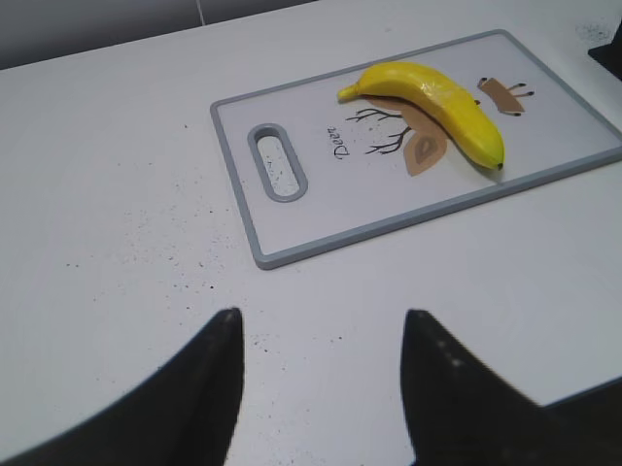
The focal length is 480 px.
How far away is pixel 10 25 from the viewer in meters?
0.60

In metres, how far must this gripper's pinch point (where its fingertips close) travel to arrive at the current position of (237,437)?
0.23

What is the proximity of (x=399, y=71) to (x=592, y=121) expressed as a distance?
0.639 feet

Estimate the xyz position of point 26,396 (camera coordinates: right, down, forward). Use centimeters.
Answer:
(-20.5, 12.7, 34.4)

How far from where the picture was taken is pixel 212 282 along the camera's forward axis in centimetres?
39.1

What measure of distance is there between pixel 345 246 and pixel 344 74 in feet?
0.78

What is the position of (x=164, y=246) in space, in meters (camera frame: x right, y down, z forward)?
(-0.130, 0.024, 0.418)

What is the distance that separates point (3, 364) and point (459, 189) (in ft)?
1.29

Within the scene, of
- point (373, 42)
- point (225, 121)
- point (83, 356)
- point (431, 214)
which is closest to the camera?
point (83, 356)

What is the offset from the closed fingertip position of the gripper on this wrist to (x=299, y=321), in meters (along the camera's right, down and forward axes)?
(-0.013, 0.047, 0.245)

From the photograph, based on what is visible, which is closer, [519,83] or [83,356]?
[83,356]

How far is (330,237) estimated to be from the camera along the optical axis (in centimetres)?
40.1

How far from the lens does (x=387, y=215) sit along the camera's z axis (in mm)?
416

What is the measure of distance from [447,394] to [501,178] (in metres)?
0.38

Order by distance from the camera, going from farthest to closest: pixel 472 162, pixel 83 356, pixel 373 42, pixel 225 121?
pixel 373 42
pixel 225 121
pixel 472 162
pixel 83 356

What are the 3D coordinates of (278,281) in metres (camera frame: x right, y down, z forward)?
(-0.029, 0.051, 0.389)

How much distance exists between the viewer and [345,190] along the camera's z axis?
43.9 centimetres

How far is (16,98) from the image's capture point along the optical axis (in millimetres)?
565

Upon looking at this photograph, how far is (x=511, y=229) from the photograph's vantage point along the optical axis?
0.41 meters

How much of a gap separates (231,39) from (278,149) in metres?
0.22

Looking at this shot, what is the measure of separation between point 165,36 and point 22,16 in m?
0.17

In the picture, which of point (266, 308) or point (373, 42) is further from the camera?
point (373, 42)

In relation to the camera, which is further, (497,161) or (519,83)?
(519,83)

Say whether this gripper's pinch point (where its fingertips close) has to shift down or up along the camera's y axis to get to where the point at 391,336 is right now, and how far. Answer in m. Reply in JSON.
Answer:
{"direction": "down", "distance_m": 0.055}

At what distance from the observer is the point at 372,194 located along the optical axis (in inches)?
17.02

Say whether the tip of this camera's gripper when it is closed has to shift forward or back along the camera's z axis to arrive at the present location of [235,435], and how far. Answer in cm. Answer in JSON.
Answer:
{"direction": "forward", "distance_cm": 19.8}

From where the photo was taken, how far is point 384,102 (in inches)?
20.13
